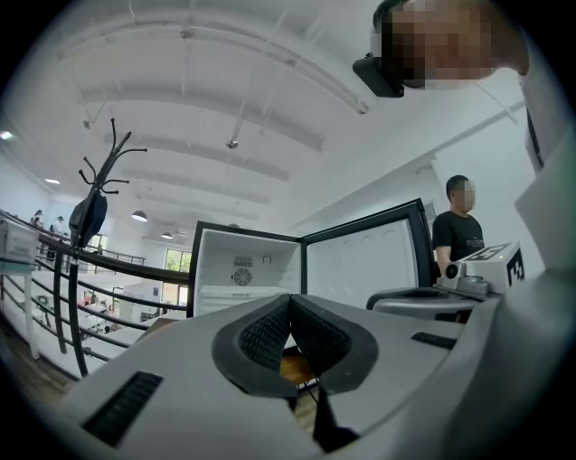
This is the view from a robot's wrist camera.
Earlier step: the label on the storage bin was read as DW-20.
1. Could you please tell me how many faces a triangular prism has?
A triangular prism has five faces.
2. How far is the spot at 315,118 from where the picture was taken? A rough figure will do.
88 inches
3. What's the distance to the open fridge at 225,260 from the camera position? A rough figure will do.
25 inches
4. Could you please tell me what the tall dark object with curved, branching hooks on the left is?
It appears to be a coat rack.
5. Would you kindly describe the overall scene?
This is a wide fisheye view inside a bright, white-walled building with a high ceiling, with a gripper in the foreground and an open fridge just beyond it. A railing with a coat rack near it runs along the left, overlooking a lower area. Two people are on the right, one leaning in close to the camera and one standing further back.
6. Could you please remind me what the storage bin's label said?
It said DW-20.
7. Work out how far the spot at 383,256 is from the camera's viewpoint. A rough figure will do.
12 inches
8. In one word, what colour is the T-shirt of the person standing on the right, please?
Black
